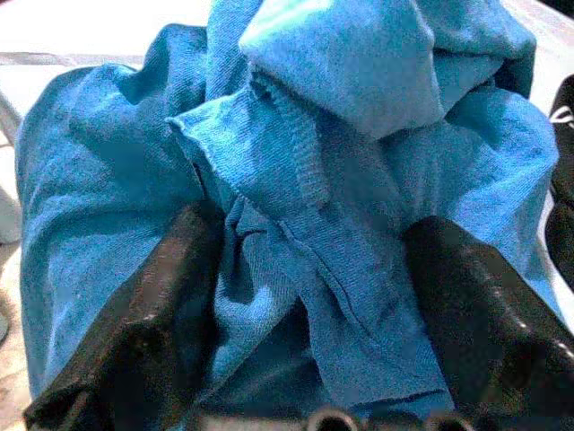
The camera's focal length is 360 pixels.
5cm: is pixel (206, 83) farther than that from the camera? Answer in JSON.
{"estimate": true}

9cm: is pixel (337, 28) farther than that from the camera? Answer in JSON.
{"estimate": false}

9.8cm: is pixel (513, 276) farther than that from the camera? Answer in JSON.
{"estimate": false}

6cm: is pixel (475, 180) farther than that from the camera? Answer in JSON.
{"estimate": true}

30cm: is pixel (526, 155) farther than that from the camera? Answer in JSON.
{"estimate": false}

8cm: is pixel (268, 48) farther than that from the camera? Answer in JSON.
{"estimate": false}

